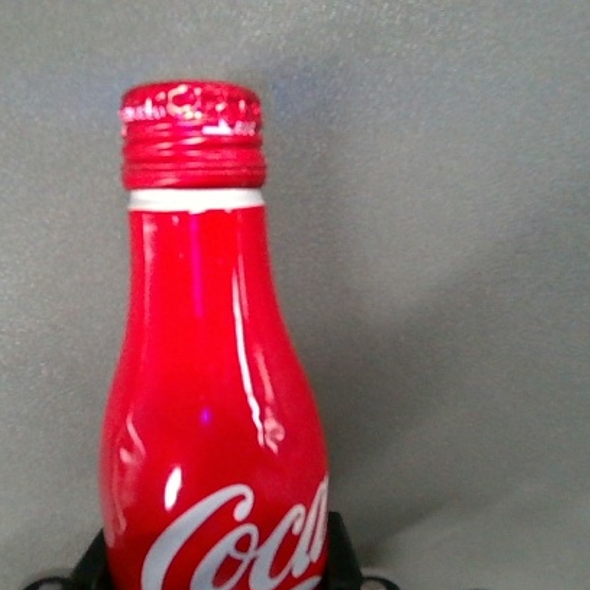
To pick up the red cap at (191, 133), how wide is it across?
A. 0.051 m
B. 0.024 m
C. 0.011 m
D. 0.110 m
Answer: B. 0.024 m
